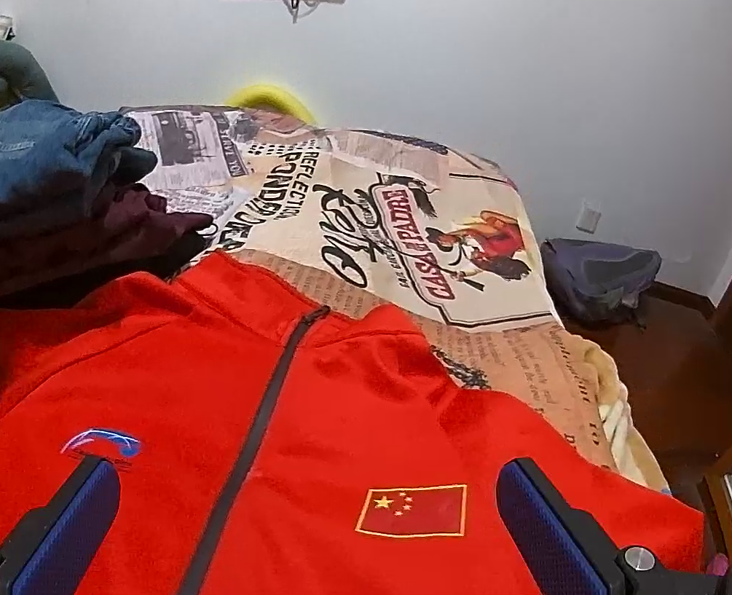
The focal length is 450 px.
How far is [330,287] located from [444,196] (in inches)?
13.77

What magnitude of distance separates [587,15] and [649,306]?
1.163 meters

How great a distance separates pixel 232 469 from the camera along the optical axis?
9.98 inches

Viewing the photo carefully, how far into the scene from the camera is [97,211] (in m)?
0.321

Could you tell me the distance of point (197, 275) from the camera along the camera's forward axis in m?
0.388

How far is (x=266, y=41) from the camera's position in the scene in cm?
127.7

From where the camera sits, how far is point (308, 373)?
0.327 metres

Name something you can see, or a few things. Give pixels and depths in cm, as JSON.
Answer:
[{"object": "bag", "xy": [598, 277], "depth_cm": 135.4}, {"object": "red zip-up jacket", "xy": [318, 510], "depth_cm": 22.9}, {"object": "printed bedspread", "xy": [428, 234], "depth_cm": 63.5}]

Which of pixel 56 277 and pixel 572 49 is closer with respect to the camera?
pixel 56 277

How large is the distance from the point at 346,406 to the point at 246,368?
0.082 m

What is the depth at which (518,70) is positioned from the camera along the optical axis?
130.2 centimetres

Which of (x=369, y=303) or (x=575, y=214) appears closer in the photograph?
(x=369, y=303)

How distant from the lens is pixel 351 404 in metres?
0.309

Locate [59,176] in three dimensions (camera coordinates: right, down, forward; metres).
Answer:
(-0.214, -0.093, 0.258)

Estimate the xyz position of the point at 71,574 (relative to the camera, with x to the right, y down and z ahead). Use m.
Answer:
(-0.060, 0.057, 0.065)

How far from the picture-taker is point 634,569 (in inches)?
2.51

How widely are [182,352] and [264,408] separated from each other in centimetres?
8.7

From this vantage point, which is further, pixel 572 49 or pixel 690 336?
pixel 690 336
